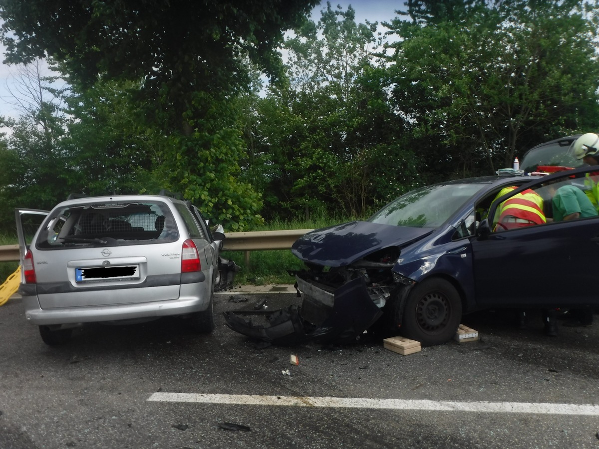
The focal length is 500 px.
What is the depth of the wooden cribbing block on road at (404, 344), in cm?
451.2
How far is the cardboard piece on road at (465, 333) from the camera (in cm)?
477.3
